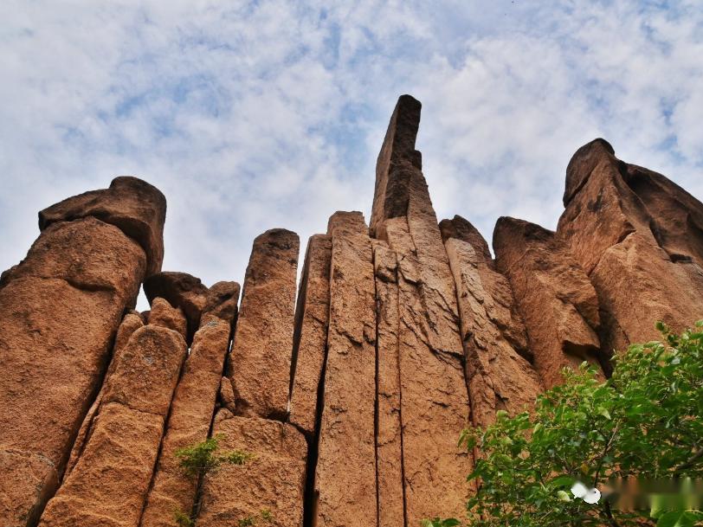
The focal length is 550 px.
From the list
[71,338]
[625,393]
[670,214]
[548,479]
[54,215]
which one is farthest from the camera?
[670,214]

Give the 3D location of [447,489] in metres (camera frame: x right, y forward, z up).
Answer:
(1.32, 7.55, -3.11)

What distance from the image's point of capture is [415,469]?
763 cm

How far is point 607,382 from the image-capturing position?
5.66 meters

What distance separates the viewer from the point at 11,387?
278 inches

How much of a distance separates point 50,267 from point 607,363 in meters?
9.51

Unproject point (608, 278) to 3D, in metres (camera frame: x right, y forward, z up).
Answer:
(4.92, 10.47, -0.28)

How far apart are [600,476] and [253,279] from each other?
588 centimetres

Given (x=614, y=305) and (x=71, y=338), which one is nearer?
(x=71, y=338)

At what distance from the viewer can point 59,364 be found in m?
7.54

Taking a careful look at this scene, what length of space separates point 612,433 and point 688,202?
32.1 ft

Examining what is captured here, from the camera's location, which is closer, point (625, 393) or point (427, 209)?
point (625, 393)

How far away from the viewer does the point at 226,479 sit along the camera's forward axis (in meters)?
6.63

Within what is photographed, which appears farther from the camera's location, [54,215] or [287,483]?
[54,215]

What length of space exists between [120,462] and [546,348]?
24.1 feet

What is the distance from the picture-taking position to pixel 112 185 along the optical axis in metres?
10.4

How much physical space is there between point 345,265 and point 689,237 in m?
7.85

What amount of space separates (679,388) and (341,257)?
6309mm

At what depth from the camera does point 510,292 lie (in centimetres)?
1158

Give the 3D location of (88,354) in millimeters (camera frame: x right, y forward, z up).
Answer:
(-3740, 7876, -1294)

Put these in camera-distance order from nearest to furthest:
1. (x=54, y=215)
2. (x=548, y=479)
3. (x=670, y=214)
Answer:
(x=548, y=479), (x=54, y=215), (x=670, y=214)

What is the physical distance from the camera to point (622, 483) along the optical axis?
17.3ft

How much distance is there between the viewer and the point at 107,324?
8.38m
